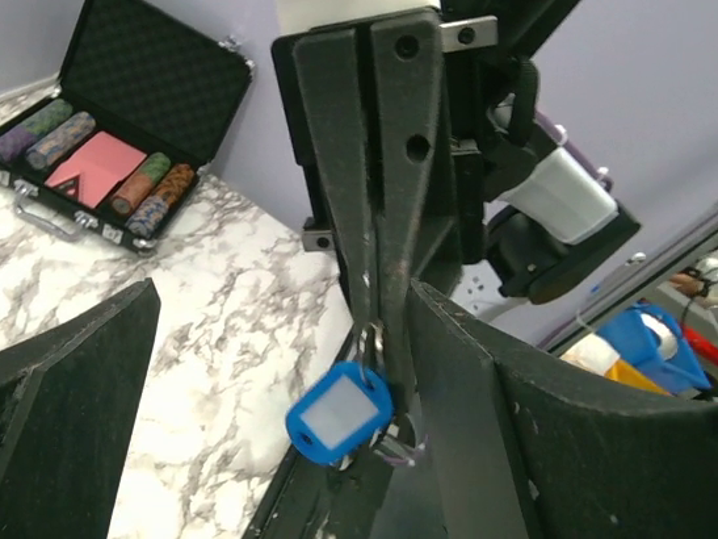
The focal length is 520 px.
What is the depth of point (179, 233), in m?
0.850
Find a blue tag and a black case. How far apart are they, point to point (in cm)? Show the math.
Blue tag: pixel (347, 406), depth ≈ 15.2 cm
Black case: pixel (158, 84), depth ≈ 88.6 cm
Gap in the image plane ≈ 40.1 cm
Depth gap = 88.6 - 15.2 = 73.4 cm
Distance = √(gap in the image plane² + depth gap²) = √(40.1² + 73.4²) = 83.6 cm
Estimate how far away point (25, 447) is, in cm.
8.0
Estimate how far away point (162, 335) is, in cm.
71.1
